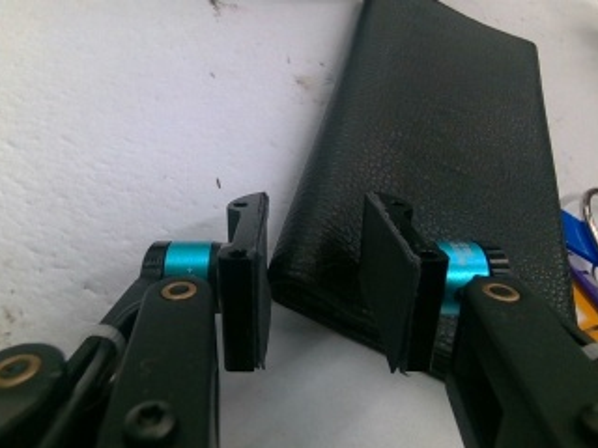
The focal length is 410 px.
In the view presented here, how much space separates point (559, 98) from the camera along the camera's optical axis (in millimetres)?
268

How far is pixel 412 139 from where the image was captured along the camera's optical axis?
0.156 metres

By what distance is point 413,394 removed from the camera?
117mm

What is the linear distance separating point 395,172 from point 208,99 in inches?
2.72

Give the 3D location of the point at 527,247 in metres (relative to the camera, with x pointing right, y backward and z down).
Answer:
(0.078, -0.141, 0.008)

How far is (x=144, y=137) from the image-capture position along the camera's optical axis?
12.2cm

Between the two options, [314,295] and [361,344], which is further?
[361,344]

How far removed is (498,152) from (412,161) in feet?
0.161

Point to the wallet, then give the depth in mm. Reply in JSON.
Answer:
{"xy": [434, 112], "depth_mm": 171}

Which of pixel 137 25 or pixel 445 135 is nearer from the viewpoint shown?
pixel 137 25

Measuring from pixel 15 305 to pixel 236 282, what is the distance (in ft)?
0.176

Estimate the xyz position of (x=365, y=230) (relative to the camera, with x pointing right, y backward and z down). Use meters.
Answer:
(0.016, -0.103, 0.002)

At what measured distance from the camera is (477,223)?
13.9 cm

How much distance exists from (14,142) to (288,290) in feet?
0.270

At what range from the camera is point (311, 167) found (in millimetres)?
128

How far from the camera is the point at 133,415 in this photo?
4.4cm

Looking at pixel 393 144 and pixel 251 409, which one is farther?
pixel 393 144

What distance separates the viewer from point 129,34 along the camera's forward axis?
140 millimetres
